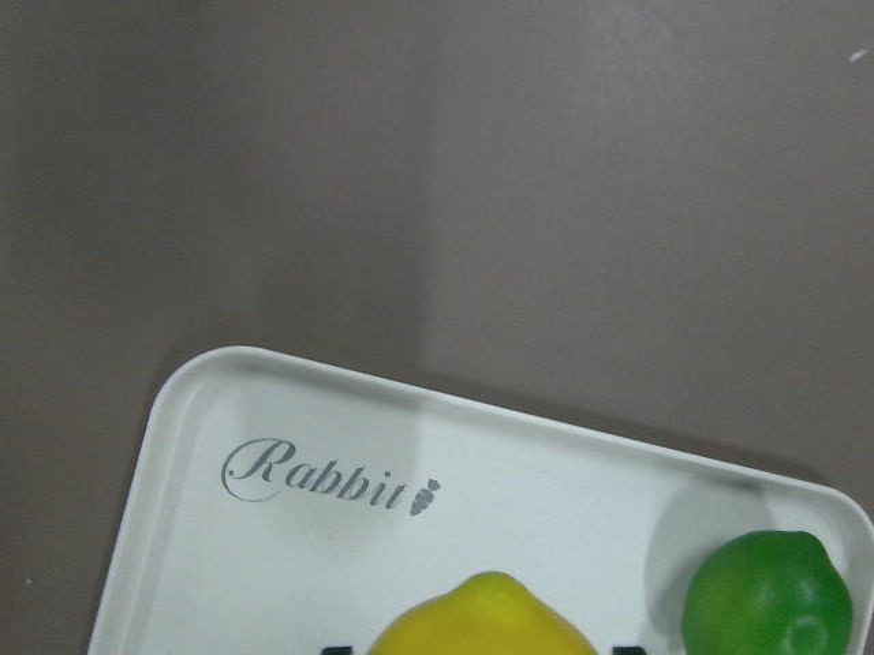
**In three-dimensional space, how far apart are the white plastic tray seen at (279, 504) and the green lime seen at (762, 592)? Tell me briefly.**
Looks like 0.19 m.

